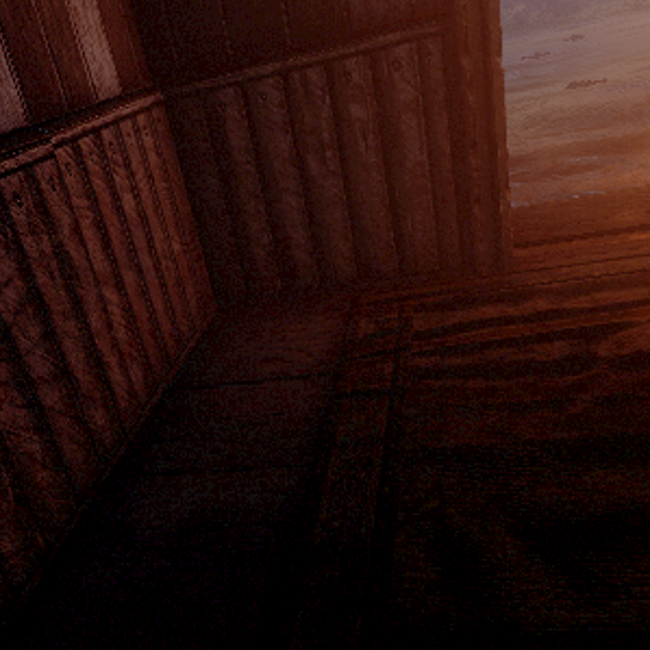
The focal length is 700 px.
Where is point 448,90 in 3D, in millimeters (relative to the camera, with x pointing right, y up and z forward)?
(378, 740, 2422)

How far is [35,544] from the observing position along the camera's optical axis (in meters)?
1.42

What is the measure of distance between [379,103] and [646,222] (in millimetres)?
1029

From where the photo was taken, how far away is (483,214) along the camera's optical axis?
2.52 metres

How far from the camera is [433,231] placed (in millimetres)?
2604

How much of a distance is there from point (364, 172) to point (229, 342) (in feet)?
2.48

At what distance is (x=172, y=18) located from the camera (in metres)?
2.46

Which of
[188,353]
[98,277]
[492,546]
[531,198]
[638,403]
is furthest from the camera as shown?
[531,198]

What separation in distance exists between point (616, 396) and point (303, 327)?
1102 mm

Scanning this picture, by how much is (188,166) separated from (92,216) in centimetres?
78

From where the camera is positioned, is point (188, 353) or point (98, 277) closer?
point (98, 277)

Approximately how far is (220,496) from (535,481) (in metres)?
0.69

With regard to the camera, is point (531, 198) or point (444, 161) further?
point (531, 198)

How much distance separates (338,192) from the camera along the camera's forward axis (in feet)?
8.48

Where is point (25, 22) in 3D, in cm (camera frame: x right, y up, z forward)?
(-76, 76, 176)

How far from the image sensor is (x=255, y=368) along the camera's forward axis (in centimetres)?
224

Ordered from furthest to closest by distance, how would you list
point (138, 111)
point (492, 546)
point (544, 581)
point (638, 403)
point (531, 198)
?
point (531, 198) > point (138, 111) > point (638, 403) > point (492, 546) > point (544, 581)

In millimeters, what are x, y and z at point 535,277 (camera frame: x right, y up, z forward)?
(683, 143, 2477)

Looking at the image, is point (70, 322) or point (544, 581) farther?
point (70, 322)

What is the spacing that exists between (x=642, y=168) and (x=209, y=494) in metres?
6.52

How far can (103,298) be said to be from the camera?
6.17ft

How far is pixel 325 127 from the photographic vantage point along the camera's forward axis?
98.5 inches

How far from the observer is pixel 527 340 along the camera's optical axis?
2.05 meters
